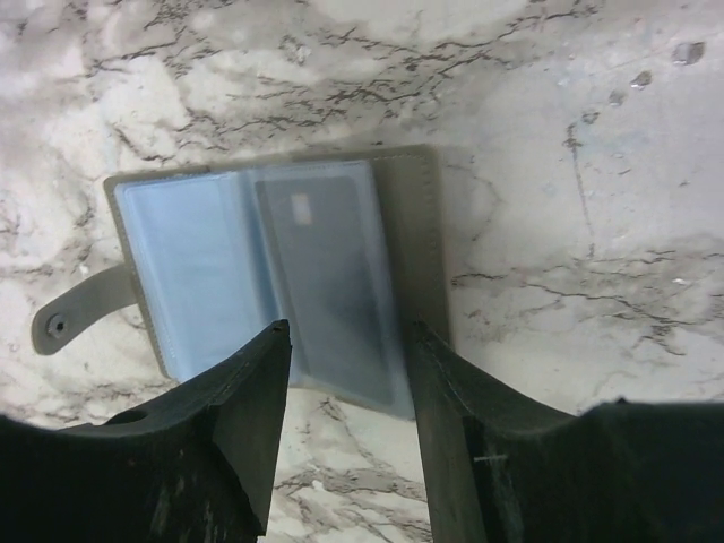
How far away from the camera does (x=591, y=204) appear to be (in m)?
0.144

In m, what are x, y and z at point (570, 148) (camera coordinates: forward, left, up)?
(0.141, -0.066, 0.040)

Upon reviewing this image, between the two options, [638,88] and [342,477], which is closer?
[638,88]

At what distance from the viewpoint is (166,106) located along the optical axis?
0.595 ft

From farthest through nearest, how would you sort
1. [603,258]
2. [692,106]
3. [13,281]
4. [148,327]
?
[13,281] → [148,327] → [603,258] → [692,106]

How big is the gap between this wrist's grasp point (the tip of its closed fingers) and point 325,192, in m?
0.051

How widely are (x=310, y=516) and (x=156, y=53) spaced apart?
0.771ft

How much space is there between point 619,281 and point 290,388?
147 millimetres

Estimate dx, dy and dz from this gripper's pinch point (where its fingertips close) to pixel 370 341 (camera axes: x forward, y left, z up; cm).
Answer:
(2.9, -0.8, -0.7)

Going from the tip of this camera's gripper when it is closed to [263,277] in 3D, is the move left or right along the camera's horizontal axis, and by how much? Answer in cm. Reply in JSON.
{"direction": "left", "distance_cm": 3.6}

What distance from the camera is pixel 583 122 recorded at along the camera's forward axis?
0.450ft

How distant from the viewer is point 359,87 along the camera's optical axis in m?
0.155

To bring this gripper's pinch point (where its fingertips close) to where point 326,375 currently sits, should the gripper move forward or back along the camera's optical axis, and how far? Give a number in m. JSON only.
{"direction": "forward", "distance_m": 0.045}

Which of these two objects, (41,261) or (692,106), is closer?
(692,106)

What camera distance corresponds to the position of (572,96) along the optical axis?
0.136m

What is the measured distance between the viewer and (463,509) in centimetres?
6.9

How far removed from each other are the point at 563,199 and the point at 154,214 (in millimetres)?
161

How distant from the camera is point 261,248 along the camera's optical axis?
179 millimetres

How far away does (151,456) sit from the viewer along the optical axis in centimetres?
5.5

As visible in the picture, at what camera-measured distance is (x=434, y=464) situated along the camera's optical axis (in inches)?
3.79

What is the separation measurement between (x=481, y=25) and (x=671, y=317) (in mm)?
115

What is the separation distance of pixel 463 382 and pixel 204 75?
153mm

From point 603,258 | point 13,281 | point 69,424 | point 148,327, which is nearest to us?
point 603,258

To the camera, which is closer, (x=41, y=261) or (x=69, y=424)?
(x=41, y=261)

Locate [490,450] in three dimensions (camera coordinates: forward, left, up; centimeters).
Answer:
(5.2, -1.5, -2.1)

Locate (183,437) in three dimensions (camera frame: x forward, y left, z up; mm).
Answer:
(64, 27, -24)

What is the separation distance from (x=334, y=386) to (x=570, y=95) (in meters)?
0.145
